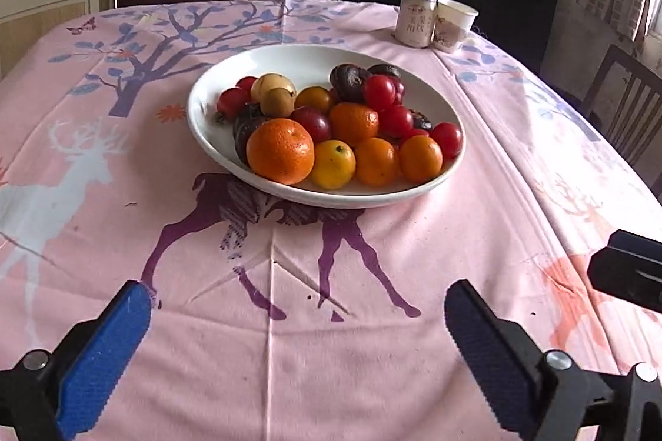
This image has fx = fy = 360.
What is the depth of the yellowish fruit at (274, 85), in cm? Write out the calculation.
Real span ≈ 3.7 cm
Endpoints: (251, 90), (292, 83)
Span in pixels = √((292 − 251)² + (90 − 83)²) = 42 px
Distance = focal length × real span ÷ span in pixels = 360 × 3.7 ÷ 42 = 31.7 cm
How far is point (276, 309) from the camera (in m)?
0.209
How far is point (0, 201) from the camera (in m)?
0.237
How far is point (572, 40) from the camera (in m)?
1.205
